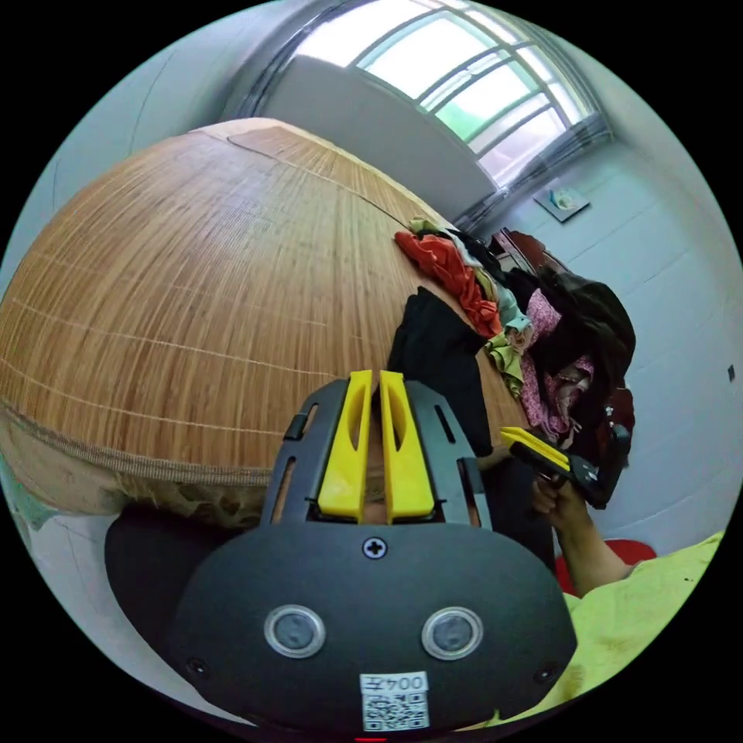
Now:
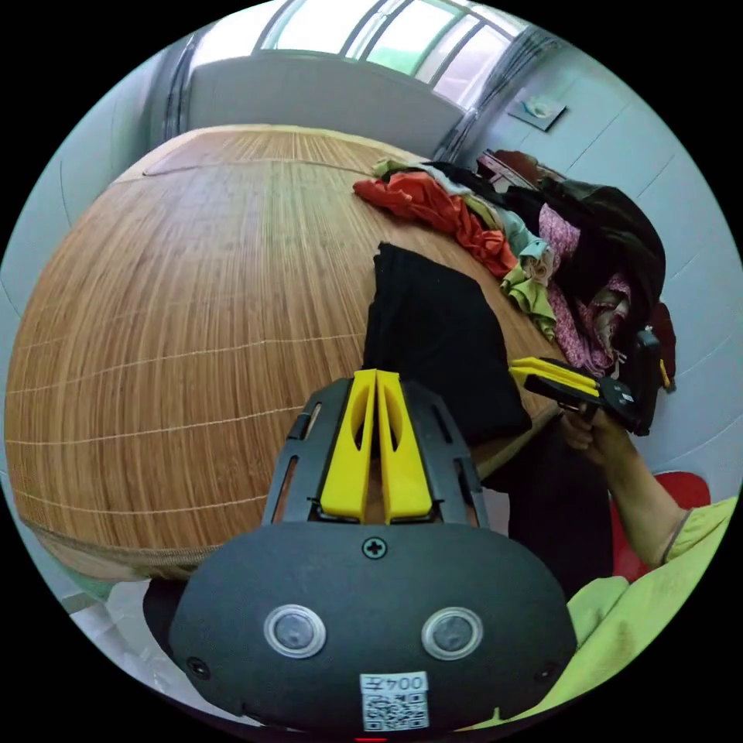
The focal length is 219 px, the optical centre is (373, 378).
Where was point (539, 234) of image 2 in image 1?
[526, 312]
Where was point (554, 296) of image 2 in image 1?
[526, 364]
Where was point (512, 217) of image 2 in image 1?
[508, 294]
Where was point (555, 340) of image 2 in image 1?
[519, 399]
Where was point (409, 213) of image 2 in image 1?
[431, 270]
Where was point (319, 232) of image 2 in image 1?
[367, 262]
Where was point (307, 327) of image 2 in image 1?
[353, 328]
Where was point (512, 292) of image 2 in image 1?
[493, 352]
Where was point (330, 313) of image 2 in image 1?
[369, 324]
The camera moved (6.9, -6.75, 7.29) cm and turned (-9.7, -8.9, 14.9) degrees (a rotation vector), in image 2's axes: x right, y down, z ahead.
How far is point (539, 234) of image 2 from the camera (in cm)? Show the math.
Match in image 1: (526, 312)
Lens distortion: too large to triangulate
Depth ≈ 51.8 cm
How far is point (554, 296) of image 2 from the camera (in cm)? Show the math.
Match in image 1: (526, 364)
Lens distortion: too large to triangulate
Depth ≈ 53.1 cm
